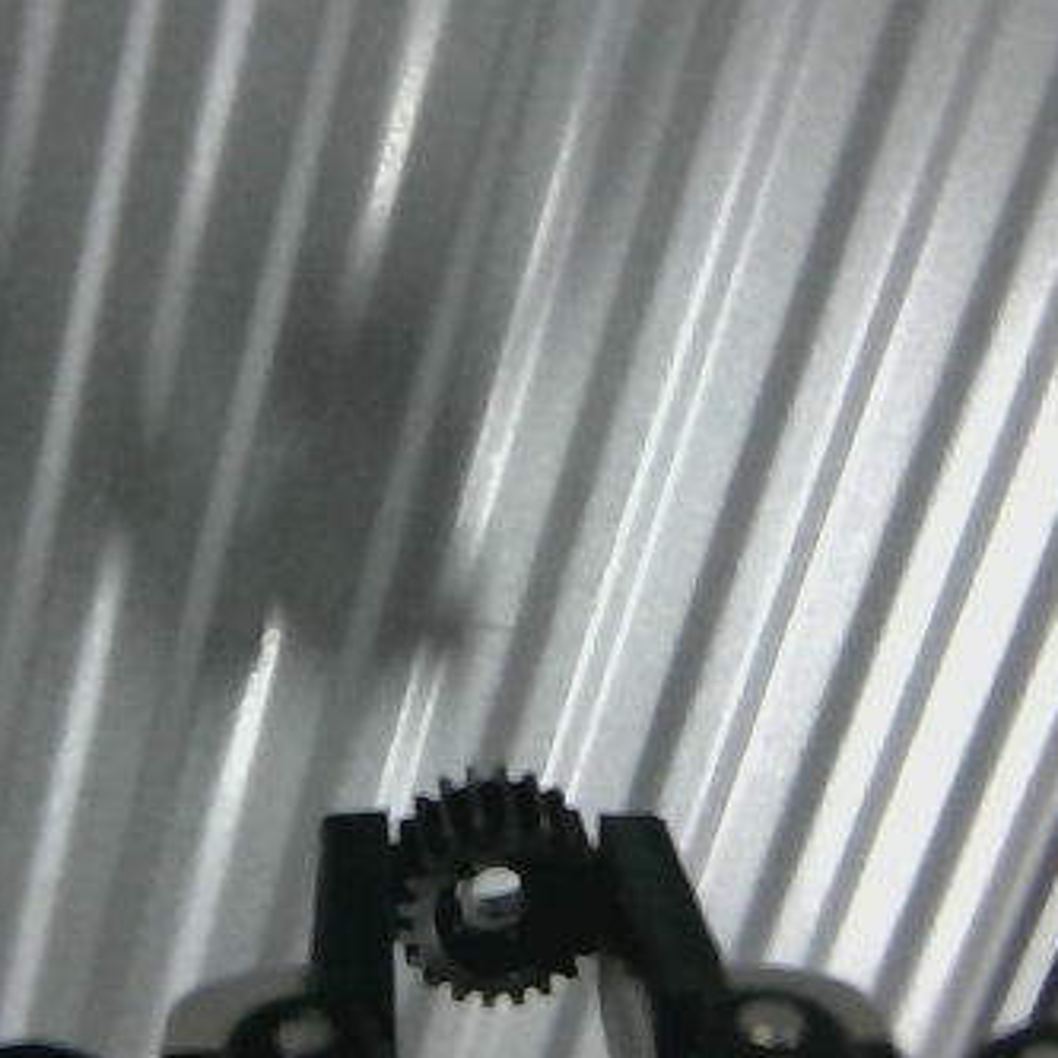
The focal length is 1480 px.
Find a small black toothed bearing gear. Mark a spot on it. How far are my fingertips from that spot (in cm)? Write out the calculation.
Where the fingertips would meet: pixel (493, 907), depth ≈ 16.0 cm
Small black toothed bearing gear: pixel (494, 853), depth ≈ 14.4 cm
Ahead = object depth − fingertip depth = 14.4 − 16.0 = -1.6 cm
Right of the fingertips ≈ -0.1 cm
Down from the fingertips ≈ -1.1 cm
Straight-line distance = √(ahead² + right² + down²) = √((-1.6)² + (-0.1)² + (-1.1)²) = 1.9 cm
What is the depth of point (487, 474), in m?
0.173
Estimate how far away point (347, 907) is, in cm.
13.1
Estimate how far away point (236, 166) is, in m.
0.163
